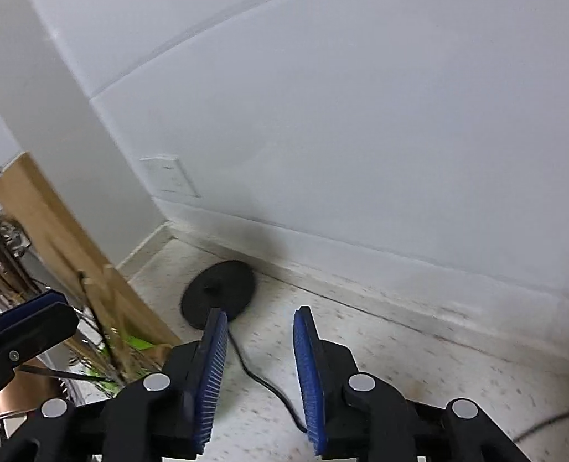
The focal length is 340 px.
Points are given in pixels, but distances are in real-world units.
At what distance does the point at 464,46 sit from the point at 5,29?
83.2cm

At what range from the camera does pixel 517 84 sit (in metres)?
0.172

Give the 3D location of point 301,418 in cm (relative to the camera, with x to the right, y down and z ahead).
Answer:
(2.5, 24.1, 39.3)

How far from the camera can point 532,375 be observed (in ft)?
1.006

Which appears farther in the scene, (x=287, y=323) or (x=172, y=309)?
(x=172, y=309)

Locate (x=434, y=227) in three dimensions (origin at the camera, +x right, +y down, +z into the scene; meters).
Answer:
(0.149, -0.004, 0.316)

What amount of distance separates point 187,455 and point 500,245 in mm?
309

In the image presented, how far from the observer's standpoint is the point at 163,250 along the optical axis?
2.773ft

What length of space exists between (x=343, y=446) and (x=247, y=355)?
0.470 m

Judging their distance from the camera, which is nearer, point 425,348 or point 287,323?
point 425,348

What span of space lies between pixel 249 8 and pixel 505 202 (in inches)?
10.98

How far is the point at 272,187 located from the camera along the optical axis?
0.450 meters

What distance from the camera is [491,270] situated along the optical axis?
298 mm

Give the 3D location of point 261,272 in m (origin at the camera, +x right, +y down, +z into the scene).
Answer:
(-0.043, 0.078, 0.642)

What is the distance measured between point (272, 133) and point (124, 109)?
370 millimetres

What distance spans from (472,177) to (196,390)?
0.857 ft

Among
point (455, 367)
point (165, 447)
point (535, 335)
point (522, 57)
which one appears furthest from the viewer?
point (455, 367)

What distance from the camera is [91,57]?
50.4 cm

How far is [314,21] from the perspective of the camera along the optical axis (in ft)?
0.782

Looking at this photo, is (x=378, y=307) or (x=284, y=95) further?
(x=378, y=307)

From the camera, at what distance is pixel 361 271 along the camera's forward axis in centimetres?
45.6

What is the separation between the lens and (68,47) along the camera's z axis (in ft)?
1.727

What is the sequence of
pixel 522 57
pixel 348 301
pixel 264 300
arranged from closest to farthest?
1. pixel 522 57
2. pixel 348 301
3. pixel 264 300
